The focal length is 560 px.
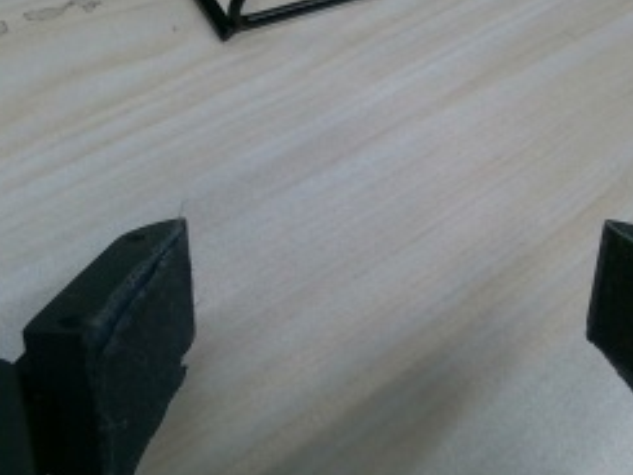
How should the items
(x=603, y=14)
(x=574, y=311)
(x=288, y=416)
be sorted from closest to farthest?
(x=288, y=416)
(x=574, y=311)
(x=603, y=14)

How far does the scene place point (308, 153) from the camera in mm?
143

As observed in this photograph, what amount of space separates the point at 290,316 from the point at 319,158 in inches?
1.67

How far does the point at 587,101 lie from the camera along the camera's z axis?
0.168m

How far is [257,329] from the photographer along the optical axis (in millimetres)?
122

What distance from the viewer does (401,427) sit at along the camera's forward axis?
11.8 centimetres

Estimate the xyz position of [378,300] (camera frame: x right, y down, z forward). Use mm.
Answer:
(14, 15, 129)

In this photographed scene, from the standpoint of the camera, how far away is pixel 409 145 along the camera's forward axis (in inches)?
5.89

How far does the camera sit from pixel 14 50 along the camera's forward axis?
5.61 inches

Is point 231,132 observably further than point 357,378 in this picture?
Yes

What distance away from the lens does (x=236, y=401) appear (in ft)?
0.379

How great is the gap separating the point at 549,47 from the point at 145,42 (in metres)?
0.124

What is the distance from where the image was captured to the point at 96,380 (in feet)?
0.214

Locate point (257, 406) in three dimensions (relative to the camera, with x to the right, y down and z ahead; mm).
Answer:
(-12, 34, 116)

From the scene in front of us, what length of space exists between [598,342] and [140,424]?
0.241 feet

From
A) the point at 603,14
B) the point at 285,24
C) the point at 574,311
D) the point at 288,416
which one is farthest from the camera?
the point at 603,14

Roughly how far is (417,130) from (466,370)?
65 mm

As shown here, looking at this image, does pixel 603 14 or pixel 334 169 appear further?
pixel 603 14

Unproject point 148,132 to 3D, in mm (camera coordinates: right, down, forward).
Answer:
(-41, -26, 138)

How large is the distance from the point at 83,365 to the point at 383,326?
0.247 ft

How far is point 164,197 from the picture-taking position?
13.2 centimetres

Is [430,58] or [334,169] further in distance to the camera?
[430,58]

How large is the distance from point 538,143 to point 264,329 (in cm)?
9.5
